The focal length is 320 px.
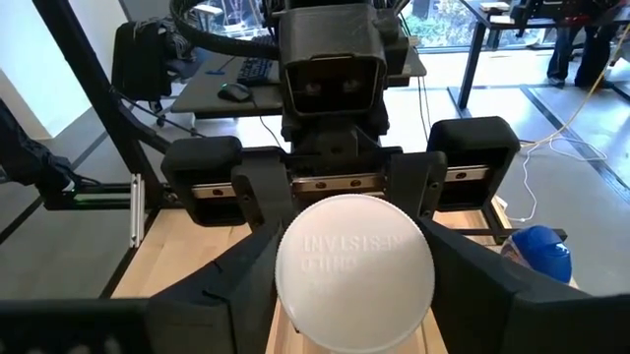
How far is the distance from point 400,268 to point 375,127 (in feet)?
0.34

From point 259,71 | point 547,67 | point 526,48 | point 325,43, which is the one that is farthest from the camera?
point 526,48

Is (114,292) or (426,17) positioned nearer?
(114,292)

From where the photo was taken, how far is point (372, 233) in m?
0.09

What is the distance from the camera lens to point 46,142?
2.48m

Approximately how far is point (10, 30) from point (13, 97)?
1.472 ft

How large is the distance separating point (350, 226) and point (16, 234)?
244.8cm

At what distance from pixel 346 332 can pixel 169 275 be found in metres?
0.61

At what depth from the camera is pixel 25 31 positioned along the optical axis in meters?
2.26

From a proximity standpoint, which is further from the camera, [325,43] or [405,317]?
[325,43]

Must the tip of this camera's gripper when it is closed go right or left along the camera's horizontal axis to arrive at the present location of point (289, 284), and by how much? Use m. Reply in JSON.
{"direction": "left", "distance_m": 0.019}

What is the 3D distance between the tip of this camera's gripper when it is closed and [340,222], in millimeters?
20

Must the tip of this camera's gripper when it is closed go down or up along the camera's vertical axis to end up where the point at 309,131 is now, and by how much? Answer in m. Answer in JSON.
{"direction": "up", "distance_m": 0.042}

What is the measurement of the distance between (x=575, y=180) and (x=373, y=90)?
2.31 meters

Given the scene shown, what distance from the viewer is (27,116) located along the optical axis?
2.35 metres

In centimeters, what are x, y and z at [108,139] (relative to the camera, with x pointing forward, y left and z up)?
(248.3, 167.5, 29.5)

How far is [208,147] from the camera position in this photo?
158 millimetres

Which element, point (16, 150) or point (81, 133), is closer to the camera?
point (16, 150)

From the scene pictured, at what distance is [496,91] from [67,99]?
366.2 centimetres

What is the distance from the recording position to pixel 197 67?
2.30 meters

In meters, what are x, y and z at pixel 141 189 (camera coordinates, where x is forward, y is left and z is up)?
(0.673, 0.383, -0.027)

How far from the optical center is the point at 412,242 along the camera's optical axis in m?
0.09

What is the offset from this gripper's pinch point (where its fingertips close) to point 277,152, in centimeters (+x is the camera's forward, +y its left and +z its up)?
(5.0, 3.3, 3.0)

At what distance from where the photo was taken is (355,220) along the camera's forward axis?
0.298 ft

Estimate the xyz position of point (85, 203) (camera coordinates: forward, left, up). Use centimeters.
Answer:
(74.4, 55.8, -6.3)

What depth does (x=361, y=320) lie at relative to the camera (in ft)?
0.27

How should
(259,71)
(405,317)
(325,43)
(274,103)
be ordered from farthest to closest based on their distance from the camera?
(259,71)
(274,103)
(325,43)
(405,317)
